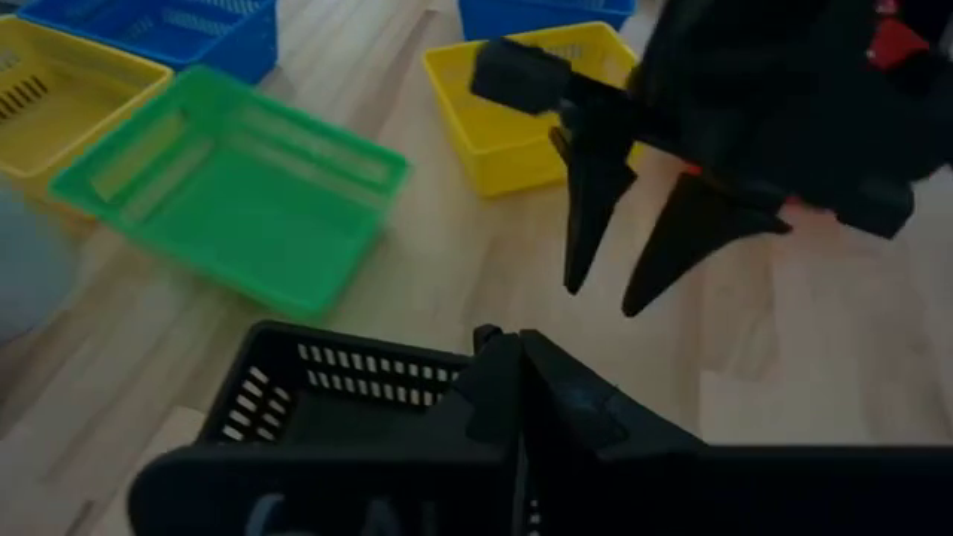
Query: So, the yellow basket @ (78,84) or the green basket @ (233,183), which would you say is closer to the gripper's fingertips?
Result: the green basket
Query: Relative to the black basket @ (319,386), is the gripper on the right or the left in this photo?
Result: right
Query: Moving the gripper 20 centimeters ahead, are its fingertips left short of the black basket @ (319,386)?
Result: no
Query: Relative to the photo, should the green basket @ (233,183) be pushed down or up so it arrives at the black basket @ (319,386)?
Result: down
